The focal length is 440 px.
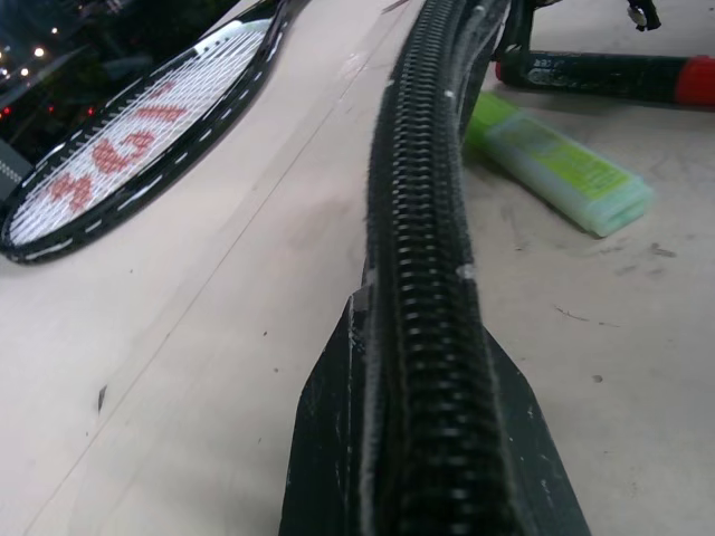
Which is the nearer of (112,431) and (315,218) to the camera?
(112,431)

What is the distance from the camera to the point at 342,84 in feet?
1.099

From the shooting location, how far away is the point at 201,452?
169 mm

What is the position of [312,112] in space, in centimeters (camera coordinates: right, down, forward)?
(-3.4, -11.8, 32.7)

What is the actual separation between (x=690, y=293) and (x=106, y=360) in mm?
262

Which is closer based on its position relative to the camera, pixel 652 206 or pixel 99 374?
pixel 652 206

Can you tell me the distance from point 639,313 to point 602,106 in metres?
0.113

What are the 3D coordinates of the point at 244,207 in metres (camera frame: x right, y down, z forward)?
(-0.072, -0.040, 0.279)

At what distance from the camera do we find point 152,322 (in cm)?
24.1

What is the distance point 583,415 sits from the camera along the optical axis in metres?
0.123

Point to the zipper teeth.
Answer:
(419,278)

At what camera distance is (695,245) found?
0.466 feet

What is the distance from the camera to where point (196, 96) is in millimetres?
416

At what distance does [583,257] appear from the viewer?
0.513ft

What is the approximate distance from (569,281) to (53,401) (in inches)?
10.16

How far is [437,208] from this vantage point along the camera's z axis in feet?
0.198

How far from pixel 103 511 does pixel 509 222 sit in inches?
7.82

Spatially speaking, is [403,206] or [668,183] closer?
[403,206]
